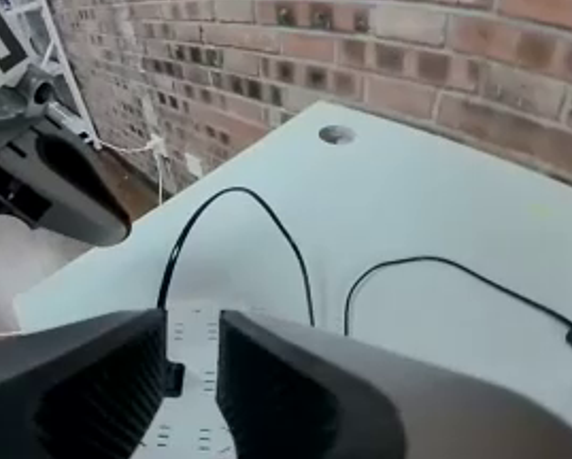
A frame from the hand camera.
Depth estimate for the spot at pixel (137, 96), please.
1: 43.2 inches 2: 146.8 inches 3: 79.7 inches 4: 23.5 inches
1
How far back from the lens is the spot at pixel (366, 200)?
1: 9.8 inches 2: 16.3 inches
2
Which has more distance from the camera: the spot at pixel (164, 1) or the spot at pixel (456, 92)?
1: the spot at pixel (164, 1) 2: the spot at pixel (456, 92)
1
